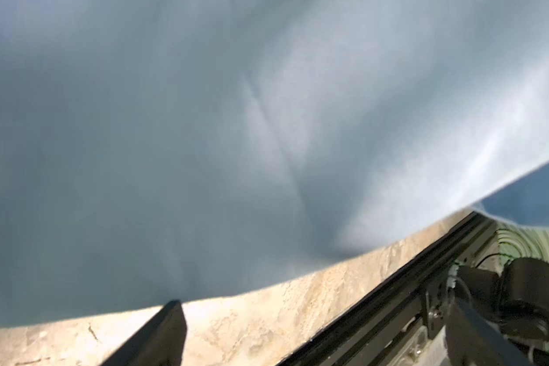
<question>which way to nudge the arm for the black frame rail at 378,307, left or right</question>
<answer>Right</answer>
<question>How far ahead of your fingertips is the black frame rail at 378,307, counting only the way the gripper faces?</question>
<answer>16.0 centimeters</answer>
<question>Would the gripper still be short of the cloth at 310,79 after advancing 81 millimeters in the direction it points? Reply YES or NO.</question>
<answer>NO</answer>
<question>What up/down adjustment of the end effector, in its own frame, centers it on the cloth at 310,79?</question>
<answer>6.2 centimeters up</answer>
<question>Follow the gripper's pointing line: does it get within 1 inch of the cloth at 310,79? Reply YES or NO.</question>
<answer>NO</answer>
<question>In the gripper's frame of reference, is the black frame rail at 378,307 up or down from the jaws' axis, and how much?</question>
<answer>21.7 centimeters down</answer>
